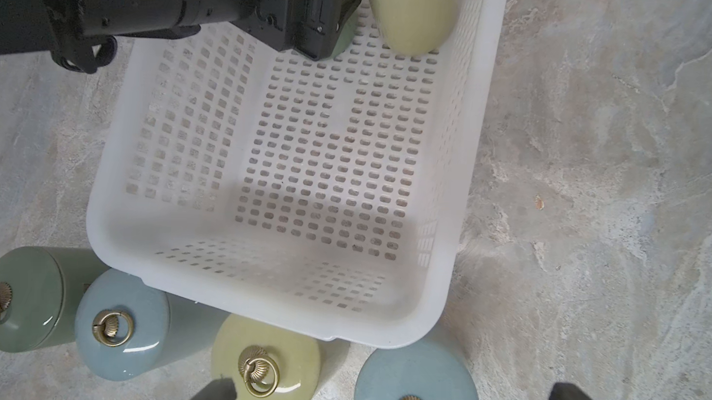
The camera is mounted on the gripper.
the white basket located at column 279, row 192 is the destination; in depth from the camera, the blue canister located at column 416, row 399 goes farther
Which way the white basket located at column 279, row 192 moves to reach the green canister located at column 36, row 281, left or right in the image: left.
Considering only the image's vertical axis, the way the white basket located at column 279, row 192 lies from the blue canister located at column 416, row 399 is up.
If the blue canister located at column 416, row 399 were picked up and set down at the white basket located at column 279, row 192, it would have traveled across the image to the left.
